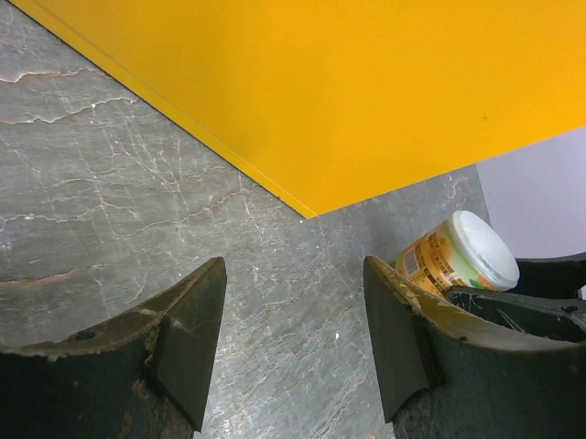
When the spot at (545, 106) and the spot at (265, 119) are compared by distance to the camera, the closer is the spot at (545, 106).
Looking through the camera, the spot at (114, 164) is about 0.191 meters away.
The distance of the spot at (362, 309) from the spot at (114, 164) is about 0.233 meters.
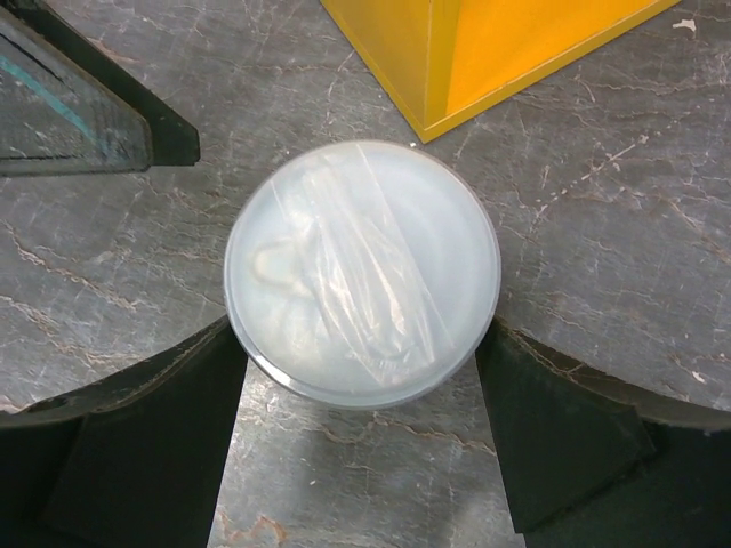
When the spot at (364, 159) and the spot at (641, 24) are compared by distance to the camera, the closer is the spot at (364, 159).
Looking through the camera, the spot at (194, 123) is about 0.239 meters away.
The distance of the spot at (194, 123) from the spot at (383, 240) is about 0.167 meters.
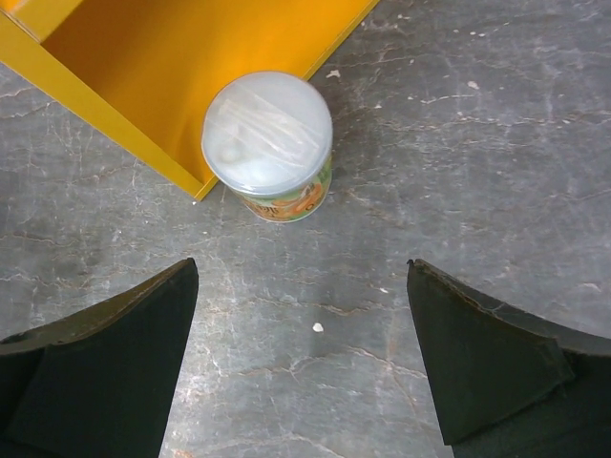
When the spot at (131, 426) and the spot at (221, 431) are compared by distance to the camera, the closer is the spot at (131, 426).
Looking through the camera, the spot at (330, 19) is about 0.302 meters away.
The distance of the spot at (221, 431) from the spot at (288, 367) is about 0.066 meters.
